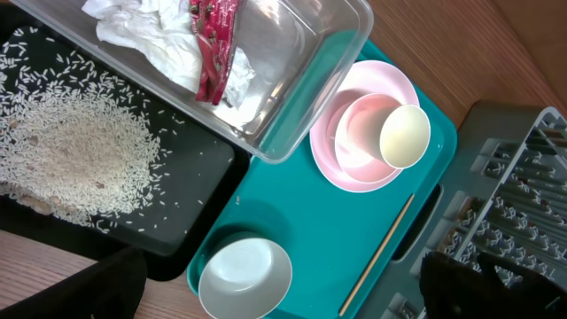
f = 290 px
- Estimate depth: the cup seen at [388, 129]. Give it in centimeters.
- About 33.4 centimeters.
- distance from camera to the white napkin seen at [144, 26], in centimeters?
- About 27.6 centimeters.
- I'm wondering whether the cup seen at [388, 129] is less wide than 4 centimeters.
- No.
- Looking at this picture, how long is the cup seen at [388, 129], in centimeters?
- About 9.9 centimeters.
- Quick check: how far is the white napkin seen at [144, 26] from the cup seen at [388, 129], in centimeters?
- About 27.8 centimeters.
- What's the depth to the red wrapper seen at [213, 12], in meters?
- About 0.281 meters.
